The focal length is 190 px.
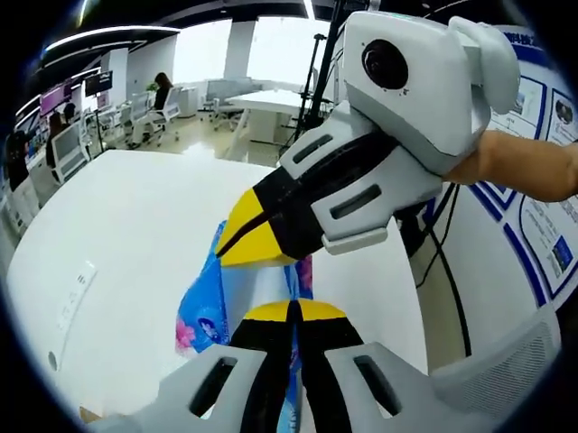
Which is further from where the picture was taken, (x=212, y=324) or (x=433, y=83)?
(x=212, y=324)

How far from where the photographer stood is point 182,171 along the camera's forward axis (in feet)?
1.46

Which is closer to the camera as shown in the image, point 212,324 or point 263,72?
point 212,324

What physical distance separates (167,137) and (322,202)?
3.64 metres

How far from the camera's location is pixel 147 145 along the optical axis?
7.568ft

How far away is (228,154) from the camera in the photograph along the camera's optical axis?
222.1 cm

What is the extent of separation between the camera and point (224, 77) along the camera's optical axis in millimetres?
3513

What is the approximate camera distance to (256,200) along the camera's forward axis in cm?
10.4

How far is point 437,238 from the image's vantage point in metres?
1.59

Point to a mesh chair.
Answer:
(506, 361)

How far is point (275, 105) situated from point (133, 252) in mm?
1737

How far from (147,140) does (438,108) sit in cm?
370.6

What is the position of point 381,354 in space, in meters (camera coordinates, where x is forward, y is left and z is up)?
(0.049, -0.030, -0.050)

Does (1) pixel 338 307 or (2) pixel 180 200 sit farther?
(2) pixel 180 200

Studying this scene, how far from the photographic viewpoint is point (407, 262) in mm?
326

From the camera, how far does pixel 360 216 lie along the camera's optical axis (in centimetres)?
8.2

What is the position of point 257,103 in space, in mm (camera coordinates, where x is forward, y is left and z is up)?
(1586, 362, 1067)

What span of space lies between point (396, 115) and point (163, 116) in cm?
316.3

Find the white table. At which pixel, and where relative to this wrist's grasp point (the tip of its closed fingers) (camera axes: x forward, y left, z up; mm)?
(135, 234), offset (140, 301, 12)
